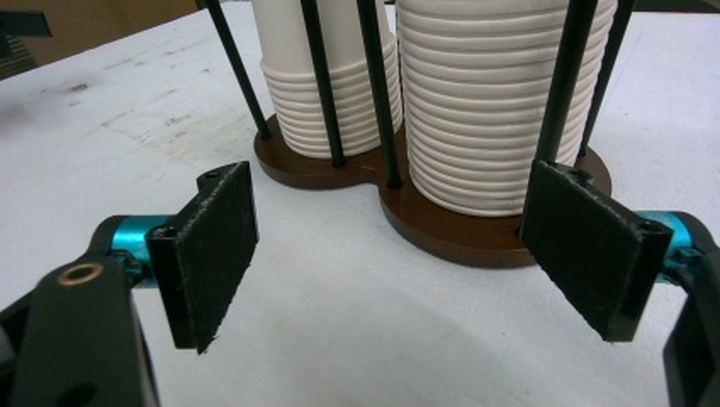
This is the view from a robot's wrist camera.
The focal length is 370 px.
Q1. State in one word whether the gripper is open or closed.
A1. Open

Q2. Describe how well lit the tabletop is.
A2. The tabletop is well lit, with only soft shadows on it.

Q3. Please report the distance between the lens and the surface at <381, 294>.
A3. 149mm

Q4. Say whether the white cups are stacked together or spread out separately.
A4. The white cups are stacked together.

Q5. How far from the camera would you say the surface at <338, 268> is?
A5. 162mm

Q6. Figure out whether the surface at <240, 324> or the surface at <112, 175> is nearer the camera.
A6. The surface at <240, 324>

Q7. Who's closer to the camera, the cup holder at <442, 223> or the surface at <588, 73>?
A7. The surface at <588, 73>

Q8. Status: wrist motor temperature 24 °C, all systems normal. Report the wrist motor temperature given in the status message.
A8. The wrist motor temperature is 24 °C.

